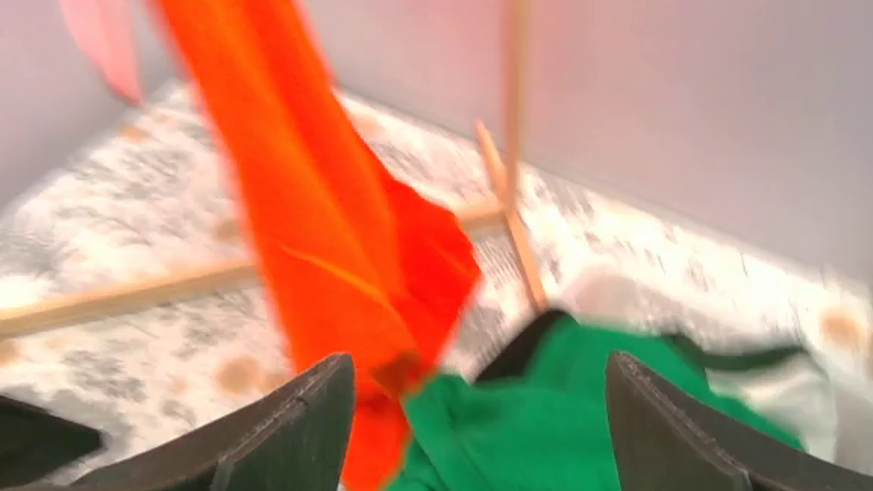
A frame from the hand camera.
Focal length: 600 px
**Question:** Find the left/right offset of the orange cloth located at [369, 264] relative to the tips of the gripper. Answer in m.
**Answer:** 0.048 m to the left

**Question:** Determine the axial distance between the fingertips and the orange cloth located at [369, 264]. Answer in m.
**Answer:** about 0.089 m

